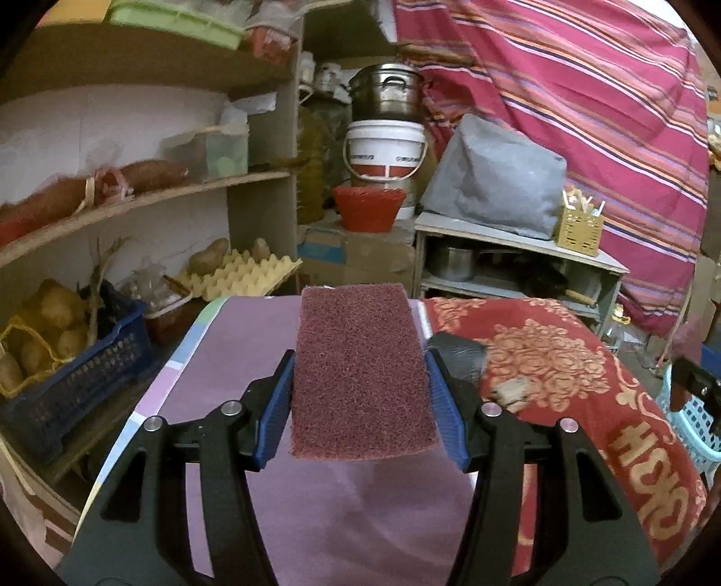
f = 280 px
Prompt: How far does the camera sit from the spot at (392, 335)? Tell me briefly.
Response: Roughly 12 cm.

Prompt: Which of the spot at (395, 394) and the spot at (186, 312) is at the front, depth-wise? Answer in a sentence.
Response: The closer one is the spot at (395, 394).

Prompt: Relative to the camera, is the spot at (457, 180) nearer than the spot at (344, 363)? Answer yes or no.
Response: no

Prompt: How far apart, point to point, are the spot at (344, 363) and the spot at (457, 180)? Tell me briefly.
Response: About 95 cm, straight-line.

